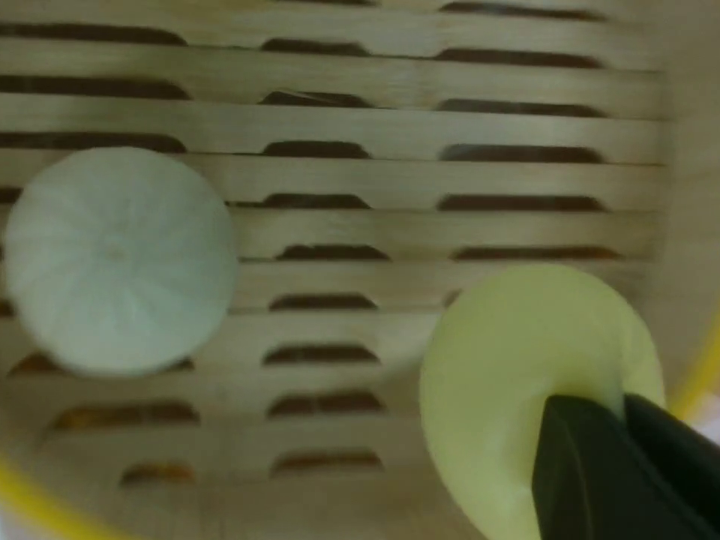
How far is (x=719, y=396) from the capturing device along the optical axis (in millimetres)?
216

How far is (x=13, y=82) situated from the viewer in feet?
0.580

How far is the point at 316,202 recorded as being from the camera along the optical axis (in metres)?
0.199

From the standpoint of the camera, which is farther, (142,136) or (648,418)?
(142,136)

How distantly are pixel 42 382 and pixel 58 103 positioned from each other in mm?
75

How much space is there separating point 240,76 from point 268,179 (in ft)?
0.098

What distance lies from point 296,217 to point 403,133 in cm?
4.2

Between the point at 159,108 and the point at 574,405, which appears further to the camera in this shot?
the point at 159,108

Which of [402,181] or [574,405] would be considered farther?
[402,181]

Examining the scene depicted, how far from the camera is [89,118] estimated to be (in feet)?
0.595

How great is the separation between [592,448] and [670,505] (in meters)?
0.013

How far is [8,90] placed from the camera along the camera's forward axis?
17.7 cm

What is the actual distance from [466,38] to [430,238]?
0.206 feet

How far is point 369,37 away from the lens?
203mm

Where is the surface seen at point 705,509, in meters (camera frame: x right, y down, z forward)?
(0.044, 0.031, 0.089)

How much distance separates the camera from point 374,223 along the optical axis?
7.99 inches

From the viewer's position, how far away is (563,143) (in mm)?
219

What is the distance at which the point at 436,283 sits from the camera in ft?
0.680

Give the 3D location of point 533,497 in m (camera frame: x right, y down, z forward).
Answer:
(0.030, 0.040, 0.119)

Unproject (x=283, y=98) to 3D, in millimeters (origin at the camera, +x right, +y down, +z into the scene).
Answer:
(-22, -50, 196)

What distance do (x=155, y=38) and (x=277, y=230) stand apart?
0.206ft
